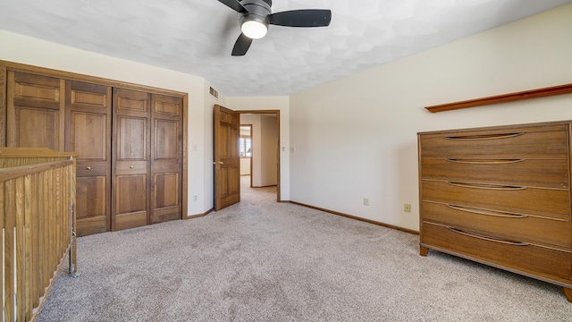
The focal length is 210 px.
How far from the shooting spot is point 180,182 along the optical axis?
333cm

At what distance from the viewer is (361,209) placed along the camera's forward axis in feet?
10.7

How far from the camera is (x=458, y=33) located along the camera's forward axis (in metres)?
2.20

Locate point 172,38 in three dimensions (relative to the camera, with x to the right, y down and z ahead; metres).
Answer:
(-1.23, -1.34, 2.31)

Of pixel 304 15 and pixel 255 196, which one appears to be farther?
pixel 255 196

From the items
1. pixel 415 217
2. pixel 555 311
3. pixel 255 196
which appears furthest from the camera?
pixel 255 196

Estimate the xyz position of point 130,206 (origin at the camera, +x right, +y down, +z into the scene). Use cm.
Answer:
(-216, 62, 293)

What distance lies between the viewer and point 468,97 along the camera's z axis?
228cm

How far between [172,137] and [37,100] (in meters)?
1.40

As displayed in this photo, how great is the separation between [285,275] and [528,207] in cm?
191

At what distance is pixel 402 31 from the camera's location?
218cm

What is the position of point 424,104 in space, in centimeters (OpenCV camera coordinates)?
(170, -70, 261)

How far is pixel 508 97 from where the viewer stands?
6.45 feet

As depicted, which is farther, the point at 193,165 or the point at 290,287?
the point at 193,165

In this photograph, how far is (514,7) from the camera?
1831 mm

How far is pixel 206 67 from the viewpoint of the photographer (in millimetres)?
3078

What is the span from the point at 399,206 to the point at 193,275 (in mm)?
2547

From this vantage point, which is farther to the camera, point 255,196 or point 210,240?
point 255,196

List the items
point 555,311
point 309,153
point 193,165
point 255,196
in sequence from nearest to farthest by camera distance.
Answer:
point 555,311, point 193,165, point 309,153, point 255,196

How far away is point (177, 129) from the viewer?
10.8 feet

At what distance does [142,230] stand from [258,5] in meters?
2.97

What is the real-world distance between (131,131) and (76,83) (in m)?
0.77

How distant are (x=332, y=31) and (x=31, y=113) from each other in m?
3.40
